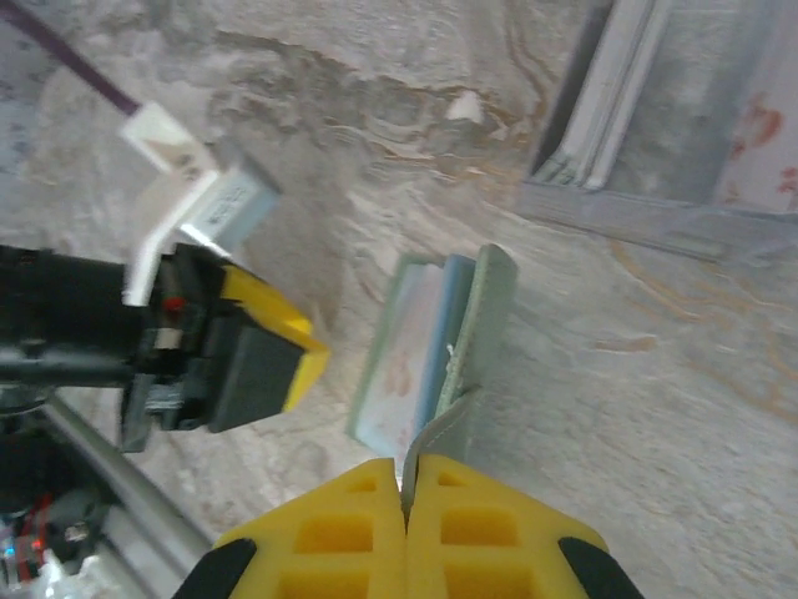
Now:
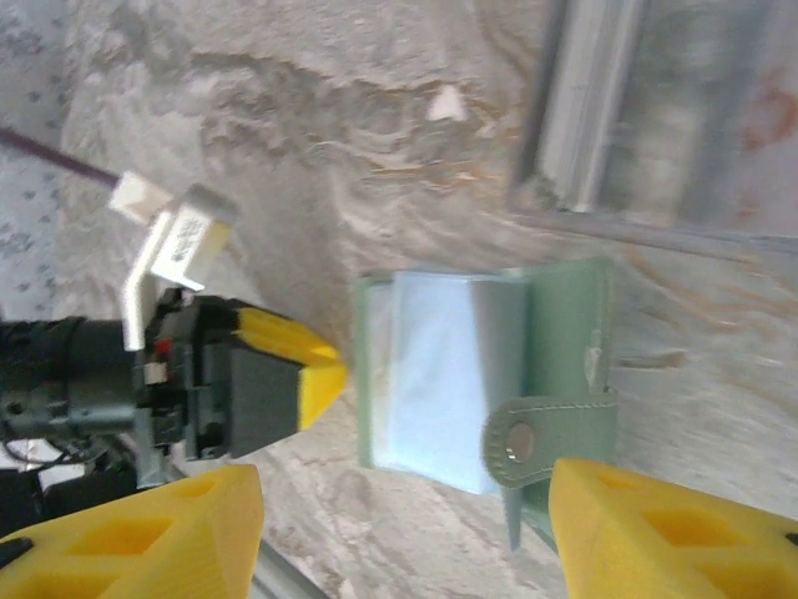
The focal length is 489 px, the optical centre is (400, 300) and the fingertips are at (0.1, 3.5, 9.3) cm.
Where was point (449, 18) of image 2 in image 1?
[479, 36]
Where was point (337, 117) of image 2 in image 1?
[357, 106]
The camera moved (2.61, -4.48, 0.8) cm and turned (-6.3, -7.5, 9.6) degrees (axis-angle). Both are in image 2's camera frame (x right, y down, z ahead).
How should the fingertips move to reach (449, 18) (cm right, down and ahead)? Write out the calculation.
Match in image 1: (479, 36)
Lens distortion: small
Corrected for the turn = (479, 36) rotated by (6.3, 7.5, -9.6) degrees = (499, -62)
Disparity in y = -62 - 18 = -80 px
Pixels from centre = -62 - 300 = -362 px
Depth = (focal length × move down - pixels from centre × move ahead) / disparity = (489 × (-4.48) - (-362) × 0.8) / (-80) = (-2190.72 - (-289.6)) / (-80) = -1901.12 / (-80) = 23.8 cm
Right of the camera ≈ 2.4 cm
Down from the camera ≈ -13.9 cm
Offset = (right, down, depth) - fingertips = (2.4, -13.9, 23.8) - (0.1, 3.5, 9.3) = (2.3, -17.4, 14.5) cm
Would closing now pinch that exact spot? no
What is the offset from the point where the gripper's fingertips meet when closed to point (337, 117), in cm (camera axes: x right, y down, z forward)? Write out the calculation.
Match in image 1: (357, 106)
Lens distortion: small
Corrected for the turn = (357, 106) rotated by (6.3, 7.5, -9.6) degrees = (383, 48)
Disparity in y = 48 - 117 = -69 px
Pixels from centre = 48 - 300 = -252 px
Depth = (focal length × move down - pixels from centre × move ahead) / disparity = (489 × (-4.48) - (-252) × 0.8) / (-69) = (-2190.72 - (-201.6)) / (-69) = -1989.12 / (-69) = 28.8 cm
Right of the camera = (x - centre x) × depth / focal length = (337 - 400) × 28.8 / 489 = -3.7 cm
Down from the camera = (y - centre y) × depth / focal length = (117 - 300) × 28.8 / 489 = -10.8 cm
Offset = (right, down, depth) - fingertips = (-3.7, -10.8, 28.8) - (0.1, 3.5, 9.3) = (-3.8, -14.3, 19.5) cm
Would closing now pinch that exact spot? no
